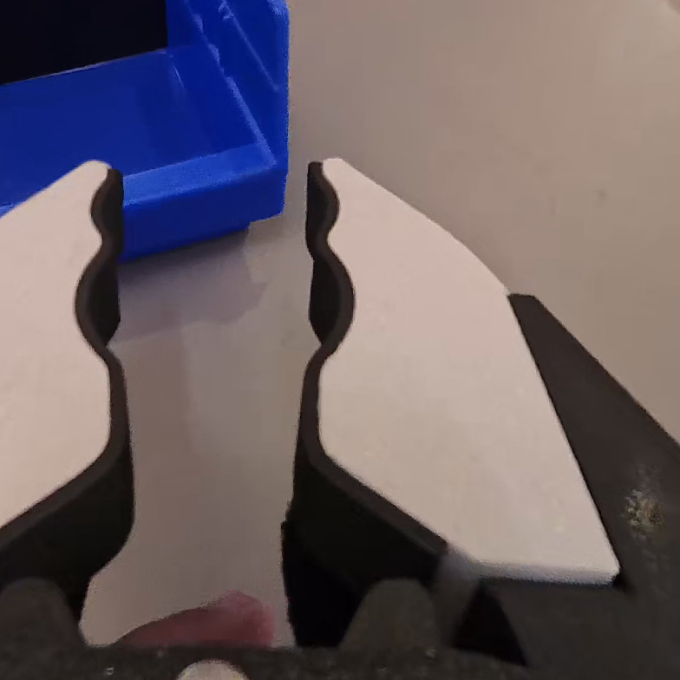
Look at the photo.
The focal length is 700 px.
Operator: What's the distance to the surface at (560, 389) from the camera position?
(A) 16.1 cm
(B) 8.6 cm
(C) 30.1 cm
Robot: B
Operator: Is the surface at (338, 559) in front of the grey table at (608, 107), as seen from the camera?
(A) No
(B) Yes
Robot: B
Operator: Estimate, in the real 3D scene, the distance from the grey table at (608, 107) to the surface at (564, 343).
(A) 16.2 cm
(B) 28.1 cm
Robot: B
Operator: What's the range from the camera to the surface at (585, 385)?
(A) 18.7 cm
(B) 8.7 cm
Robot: B
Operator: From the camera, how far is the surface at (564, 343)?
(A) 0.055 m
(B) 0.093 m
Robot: B
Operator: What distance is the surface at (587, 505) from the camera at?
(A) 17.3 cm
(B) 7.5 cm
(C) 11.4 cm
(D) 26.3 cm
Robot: B
